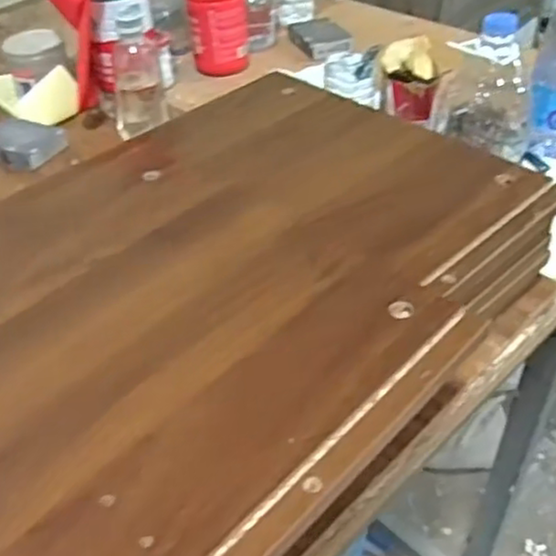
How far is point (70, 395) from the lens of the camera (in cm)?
41.1

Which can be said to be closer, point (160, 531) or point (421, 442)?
point (160, 531)

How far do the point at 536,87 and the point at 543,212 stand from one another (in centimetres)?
30.3

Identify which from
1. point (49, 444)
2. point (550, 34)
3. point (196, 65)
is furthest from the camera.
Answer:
point (196, 65)

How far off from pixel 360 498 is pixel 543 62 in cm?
53.8

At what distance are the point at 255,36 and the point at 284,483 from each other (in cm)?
84.8

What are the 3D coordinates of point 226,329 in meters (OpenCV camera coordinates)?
(-0.034, 0.033, 0.444)

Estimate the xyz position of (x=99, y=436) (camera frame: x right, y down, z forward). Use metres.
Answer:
(-0.102, 0.091, 0.385)

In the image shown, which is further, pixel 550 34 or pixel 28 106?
pixel 28 106

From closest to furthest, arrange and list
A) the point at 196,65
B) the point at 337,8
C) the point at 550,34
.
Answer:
the point at 550,34
the point at 196,65
the point at 337,8

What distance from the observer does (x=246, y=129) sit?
0.659 metres

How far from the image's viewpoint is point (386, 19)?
1.162 metres

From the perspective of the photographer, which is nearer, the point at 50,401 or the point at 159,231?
the point at 50,401

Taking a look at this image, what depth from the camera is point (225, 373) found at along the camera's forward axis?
416mm

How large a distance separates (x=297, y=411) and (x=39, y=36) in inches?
30.03

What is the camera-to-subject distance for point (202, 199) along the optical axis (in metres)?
0.549

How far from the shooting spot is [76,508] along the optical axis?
35.0 cm

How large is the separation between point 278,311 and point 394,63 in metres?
0.489

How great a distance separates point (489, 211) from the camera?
0.547m

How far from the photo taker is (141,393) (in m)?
0.409

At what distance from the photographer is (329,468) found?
1.194 ft

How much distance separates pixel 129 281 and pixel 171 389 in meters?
0.113

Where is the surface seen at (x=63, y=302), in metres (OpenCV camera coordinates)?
(-0.155, 0.018, 0.482)
